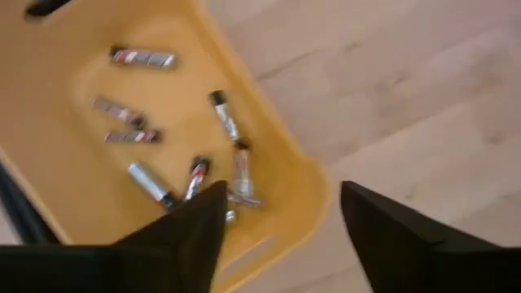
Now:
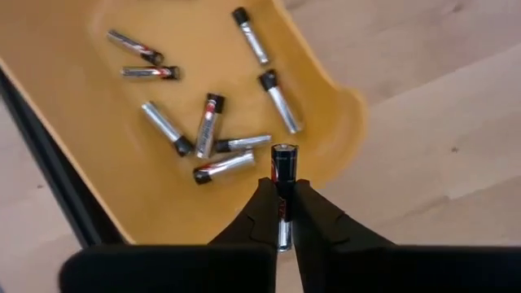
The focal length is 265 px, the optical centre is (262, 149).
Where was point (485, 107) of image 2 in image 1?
[430, 160]
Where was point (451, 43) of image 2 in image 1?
[399, 108]
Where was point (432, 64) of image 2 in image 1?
[386, 125]
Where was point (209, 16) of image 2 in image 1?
[192, 85]
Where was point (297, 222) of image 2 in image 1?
on the gripper
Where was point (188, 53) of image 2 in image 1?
[172, 117]
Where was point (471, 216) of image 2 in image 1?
hidden
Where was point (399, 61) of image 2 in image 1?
[359, 123]
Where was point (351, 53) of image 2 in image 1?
[318, 116]
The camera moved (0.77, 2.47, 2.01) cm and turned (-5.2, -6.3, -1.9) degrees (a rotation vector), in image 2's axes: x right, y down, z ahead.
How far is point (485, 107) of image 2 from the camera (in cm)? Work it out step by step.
In image 1: (430, 160)
Lens distortion: small
Without the rotation = (430, 160) rotated by (5.2, 6.3, 1.9) degrees = (474, 142)
Parallax in y = 142 - 107 = 35 px
Pixels from centre = 142 - 149 = -7 px
Depth = (focal length * move down - pixels from centre * move ahead) / parallax = (265 * 2.47 - (-7) * 2.01) / 35 = (654.55 - (-14.07)) / 35 = 668.62 / 35 = 19.1 cm
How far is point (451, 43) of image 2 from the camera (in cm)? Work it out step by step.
In image 1: (399, 108)
Lens distortion: small
Without the rotation = (399, 108) rotated by (5.2, 6.3, 1.9) degrees = (443, 85)
Parallax in y = 85 - 43 = 42 px
Pixels from centre = 85 - 149 = -64 px
Depth = (focal length * move down - pixels from centre * move ahead) / parallax = (265 * 2.47 - (-64) * 2.01) / 42 = (654.55 - (-128.64)) / 42 = 783.19 / 42 = 18.6 cm
